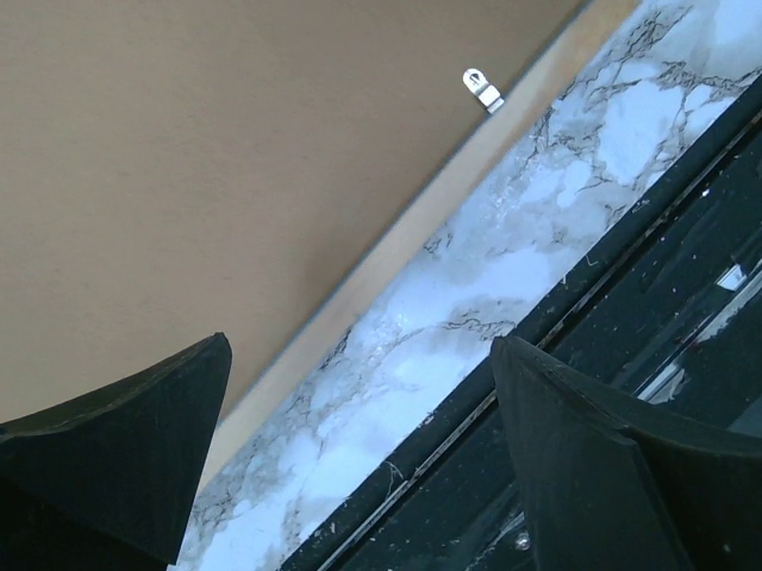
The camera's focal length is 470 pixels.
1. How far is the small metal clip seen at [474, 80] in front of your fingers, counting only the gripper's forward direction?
About 15.6 centimetres along the axis.
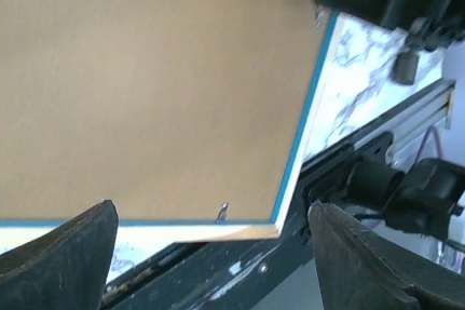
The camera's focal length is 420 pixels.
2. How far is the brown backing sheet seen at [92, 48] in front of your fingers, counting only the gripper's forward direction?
About 15.8 centimetres along the axis.
